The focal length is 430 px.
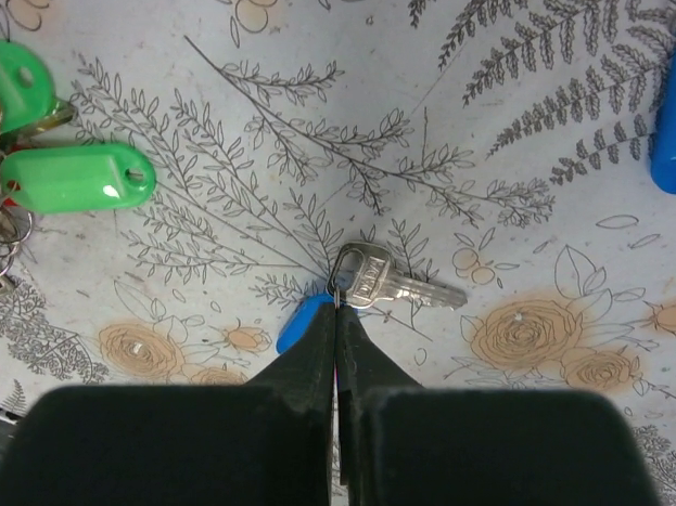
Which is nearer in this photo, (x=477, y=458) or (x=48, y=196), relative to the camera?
(x=477, y=458)

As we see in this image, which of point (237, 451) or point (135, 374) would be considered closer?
point (237, 451)

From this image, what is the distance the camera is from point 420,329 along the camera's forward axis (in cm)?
17.3

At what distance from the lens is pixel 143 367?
0.205 meters

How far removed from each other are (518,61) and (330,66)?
50mm

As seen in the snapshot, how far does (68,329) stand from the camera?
0.634 ft

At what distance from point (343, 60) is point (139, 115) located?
0.065m

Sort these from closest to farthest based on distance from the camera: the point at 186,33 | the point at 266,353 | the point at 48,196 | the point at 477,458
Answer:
the point at 477,458, the point at 186,33, the point at 48,196, the point at 266,353

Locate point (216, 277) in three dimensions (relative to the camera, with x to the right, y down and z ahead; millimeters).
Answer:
(-48, 10, 166)

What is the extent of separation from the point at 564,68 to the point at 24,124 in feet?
0.516

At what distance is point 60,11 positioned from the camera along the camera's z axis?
0.114m

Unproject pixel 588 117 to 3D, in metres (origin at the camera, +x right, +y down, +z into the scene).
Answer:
(0.070, -0.038, 0.118)

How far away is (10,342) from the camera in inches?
7.97

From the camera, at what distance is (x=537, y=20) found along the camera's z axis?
0.347ft

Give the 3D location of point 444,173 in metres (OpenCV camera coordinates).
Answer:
(0.033, -0.025, 0.132)

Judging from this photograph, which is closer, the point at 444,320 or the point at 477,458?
the point at 477,458

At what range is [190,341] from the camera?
0.190 m

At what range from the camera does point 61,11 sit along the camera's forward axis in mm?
114

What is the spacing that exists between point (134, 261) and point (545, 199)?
0.150 m

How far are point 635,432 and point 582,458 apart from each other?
0.226 metres

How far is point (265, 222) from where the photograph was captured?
0.149 m

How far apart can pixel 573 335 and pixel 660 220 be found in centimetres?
5.5

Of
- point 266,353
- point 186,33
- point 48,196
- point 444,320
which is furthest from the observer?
point 266,353
